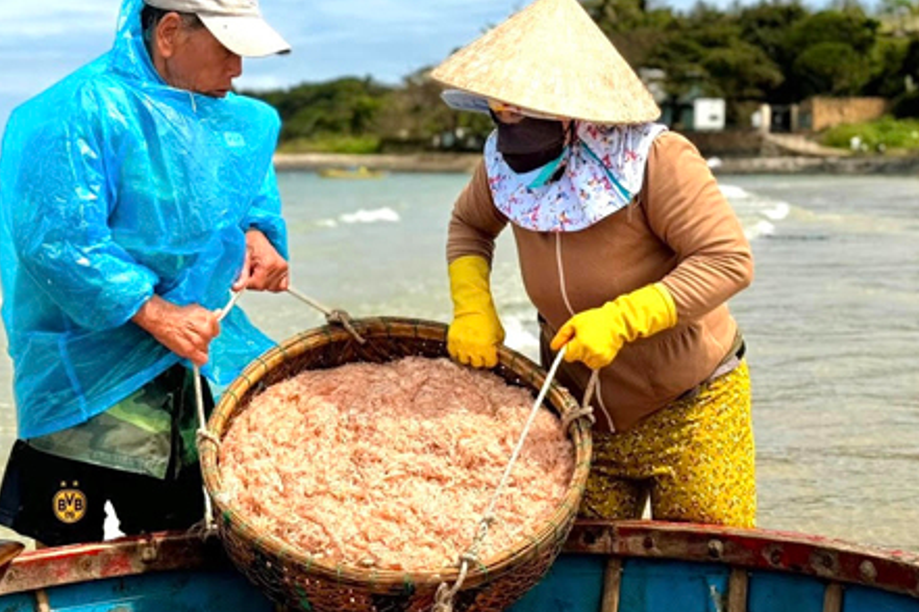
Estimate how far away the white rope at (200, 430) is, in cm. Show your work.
Edge pixels: (197, 367), (210, 532)
True size: about 33.2 cm
Apparent size = sqrt((210 - 197)^2 + (532 - 367)^2) = 166 px
Focal length: about 1370 px
Distance from the camera = focal length * true size / apparent size = 1370 * 33.2 / 166 = 274.0 cm
